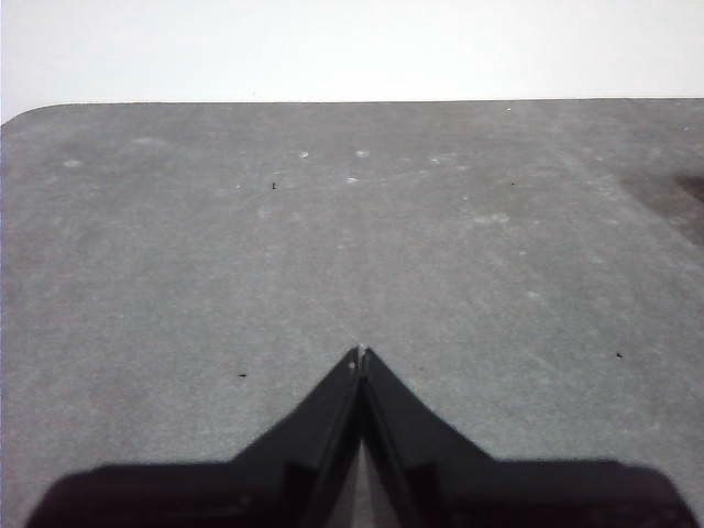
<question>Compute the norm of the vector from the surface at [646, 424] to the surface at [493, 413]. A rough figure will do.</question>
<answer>Approximately 8 centimetres.</answer>
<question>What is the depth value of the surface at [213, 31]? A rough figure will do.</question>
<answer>Approximately 64 centimetres.</answer>
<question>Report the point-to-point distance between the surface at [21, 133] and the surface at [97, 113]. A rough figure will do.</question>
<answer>Approximately 9 centimetres.</answer>
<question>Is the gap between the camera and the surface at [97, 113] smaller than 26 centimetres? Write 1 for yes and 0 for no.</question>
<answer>0</answer>
